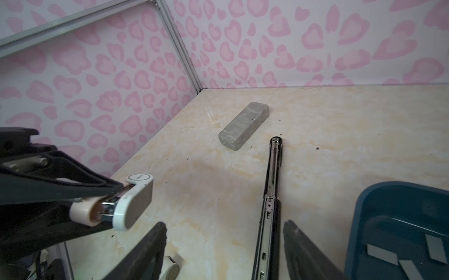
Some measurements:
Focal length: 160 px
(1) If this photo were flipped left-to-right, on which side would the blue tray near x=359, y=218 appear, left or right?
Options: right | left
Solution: left
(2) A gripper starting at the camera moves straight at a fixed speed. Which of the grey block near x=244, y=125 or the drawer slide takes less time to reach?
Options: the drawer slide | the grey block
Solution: the drawer slide
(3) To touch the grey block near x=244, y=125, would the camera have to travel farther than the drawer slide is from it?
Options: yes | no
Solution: yes
